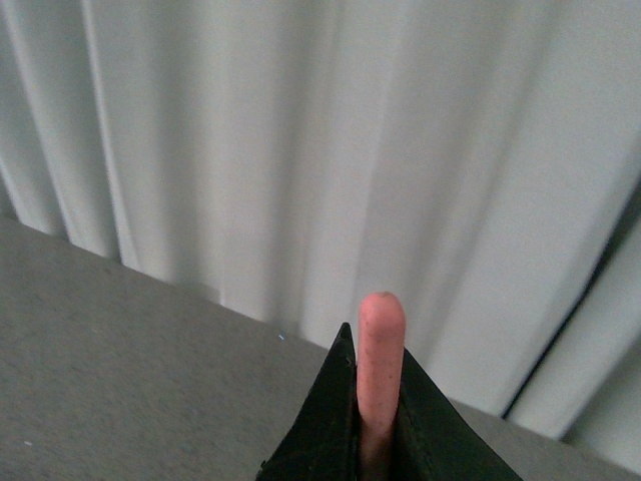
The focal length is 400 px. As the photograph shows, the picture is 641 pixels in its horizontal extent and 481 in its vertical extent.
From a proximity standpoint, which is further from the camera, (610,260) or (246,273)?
(246,273)

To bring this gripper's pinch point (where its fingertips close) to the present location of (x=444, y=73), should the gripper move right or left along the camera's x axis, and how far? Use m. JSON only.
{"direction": "right", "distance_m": 0.108}

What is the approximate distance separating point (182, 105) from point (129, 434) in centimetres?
42.0

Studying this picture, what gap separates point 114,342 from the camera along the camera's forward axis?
57.6 centimetres

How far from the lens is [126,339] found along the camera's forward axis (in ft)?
1.92

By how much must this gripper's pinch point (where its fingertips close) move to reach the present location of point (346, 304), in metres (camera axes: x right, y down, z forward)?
(0.027, 0.058, 0.453)

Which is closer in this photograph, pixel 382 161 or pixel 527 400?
pixel 382 161

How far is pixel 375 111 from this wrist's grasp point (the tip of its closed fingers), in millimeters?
340

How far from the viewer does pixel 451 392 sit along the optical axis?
1.849 ft

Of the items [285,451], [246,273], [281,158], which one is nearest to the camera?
[285,451]

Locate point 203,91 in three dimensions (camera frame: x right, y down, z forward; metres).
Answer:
(-0.152, -0.201, 0.517)

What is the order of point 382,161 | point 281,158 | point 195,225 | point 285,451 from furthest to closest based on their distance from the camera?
point 195,225 > point 281,158 > point 382,161 > point 285,451

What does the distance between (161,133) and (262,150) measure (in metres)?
0.17

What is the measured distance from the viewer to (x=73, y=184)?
0.65 m

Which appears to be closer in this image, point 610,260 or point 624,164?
point 624,164

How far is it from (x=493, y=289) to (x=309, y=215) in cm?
24.8

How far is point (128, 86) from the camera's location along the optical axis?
0.51 m

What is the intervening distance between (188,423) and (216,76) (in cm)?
42.3

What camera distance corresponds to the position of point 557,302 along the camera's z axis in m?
0.43

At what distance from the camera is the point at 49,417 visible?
0.47m

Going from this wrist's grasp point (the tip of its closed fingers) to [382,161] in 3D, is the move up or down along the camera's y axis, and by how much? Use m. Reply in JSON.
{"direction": "up", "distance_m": 0.111}

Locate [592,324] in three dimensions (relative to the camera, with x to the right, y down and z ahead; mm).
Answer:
(301, 87, 438)

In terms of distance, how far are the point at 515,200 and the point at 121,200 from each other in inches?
22.02

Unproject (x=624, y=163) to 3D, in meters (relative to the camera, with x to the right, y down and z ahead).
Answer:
(0.262, -0.071, 0.341)

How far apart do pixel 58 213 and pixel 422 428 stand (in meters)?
0.86

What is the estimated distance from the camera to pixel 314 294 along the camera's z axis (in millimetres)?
588

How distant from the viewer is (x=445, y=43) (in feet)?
1.17
